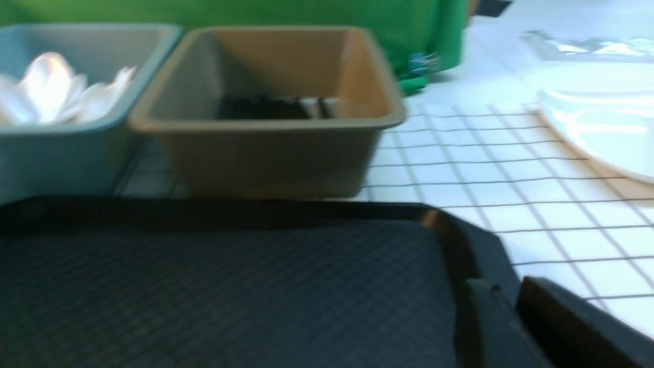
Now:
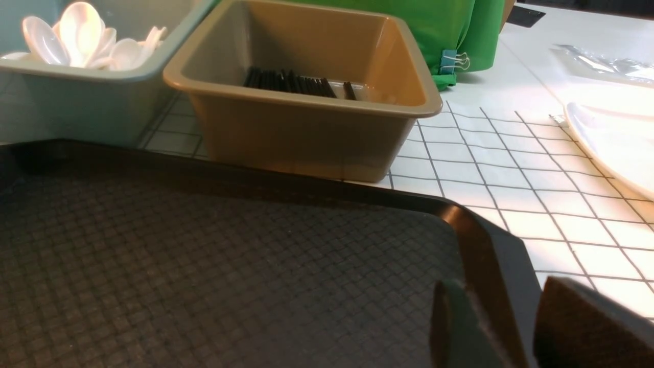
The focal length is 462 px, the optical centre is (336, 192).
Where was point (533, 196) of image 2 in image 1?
[511, 188]
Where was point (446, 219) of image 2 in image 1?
[425, 224]
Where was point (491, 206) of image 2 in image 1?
[469, 204]
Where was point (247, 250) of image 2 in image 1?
[229, 284]
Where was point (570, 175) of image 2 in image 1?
[547, 162]
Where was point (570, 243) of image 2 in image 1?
[550, 231]
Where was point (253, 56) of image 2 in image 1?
[224, 84]
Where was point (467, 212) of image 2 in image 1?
[444, 215]
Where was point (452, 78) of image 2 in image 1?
[422, 81]
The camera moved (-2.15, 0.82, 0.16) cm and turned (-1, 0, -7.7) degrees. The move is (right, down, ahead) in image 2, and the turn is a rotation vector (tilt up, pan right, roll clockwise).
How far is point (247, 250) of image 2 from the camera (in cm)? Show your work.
Match in image 1: (229, 284)
Lens distortion: small
With the camera's turn undone = (229, 284) rotated by (1, 0, 7.7) degrees = (219, 261)
Parallax in x = 219 - 247 = -28 px
Pixels from centre = 219 - 336 = -117 px
Depth = (focal length * move right - pixels from centre * move ahead) / parallax = (462 * (-2.15) - (-117) * 0.16) / (-28) = (-993.3 - (-18.72)) / (-28) = -974.58 / (-28) = 34.8 cm
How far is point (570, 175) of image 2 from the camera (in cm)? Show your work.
Match in image 1: (547, 162)
Lens distortion: small
With the camera's turn undone = (547, 162) rotated by (1, 0, 7.7) degrees = (550, 182)
Parallax in x = 550 - 570 = -20 px
Pixels from centre = 550 - 336 = 214 px
Depth = (focal length * move right - pixels from centre * move ahead) / parallax = (462 * (-2.15) - 214 * 0.16) / (-20) = (-993.3 - 34.24) / (-20) = -1027.54 / (-20) = 51.4 cm
